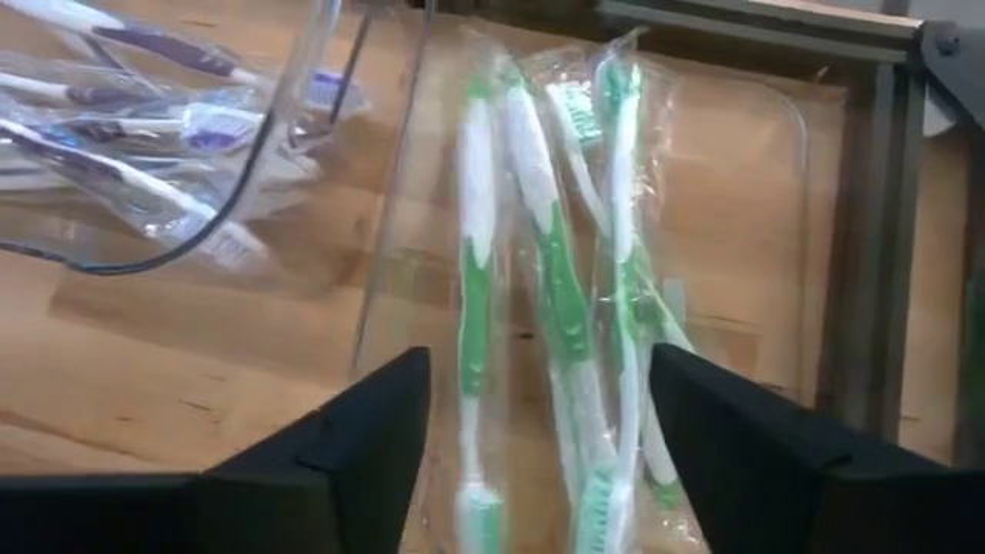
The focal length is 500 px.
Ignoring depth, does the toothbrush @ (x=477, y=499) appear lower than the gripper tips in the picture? yes
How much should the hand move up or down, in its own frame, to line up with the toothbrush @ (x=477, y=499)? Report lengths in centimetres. 9.0 cm down
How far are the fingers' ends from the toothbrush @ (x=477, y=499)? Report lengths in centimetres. about 10.5 cm
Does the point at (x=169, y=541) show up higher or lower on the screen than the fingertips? lower
